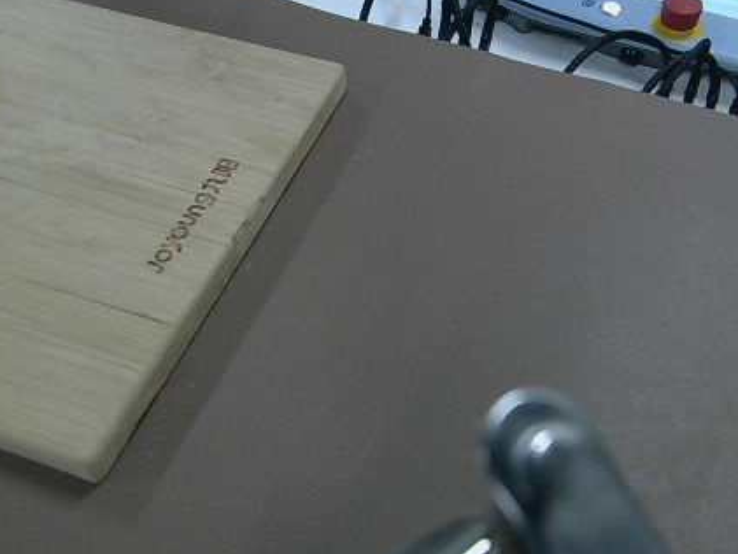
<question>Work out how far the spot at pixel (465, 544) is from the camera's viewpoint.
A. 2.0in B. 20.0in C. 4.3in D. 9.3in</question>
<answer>D</answer>
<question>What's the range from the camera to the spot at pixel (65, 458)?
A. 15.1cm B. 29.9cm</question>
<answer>B</answer>
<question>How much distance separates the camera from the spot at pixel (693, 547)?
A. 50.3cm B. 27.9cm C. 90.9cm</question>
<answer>B</answer>
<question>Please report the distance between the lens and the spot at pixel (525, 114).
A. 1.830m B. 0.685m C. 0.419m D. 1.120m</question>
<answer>C</answer>
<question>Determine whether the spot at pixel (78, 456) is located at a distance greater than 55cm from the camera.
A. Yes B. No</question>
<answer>B</answer>
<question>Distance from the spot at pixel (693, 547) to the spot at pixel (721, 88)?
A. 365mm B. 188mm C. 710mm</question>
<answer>A</answer>
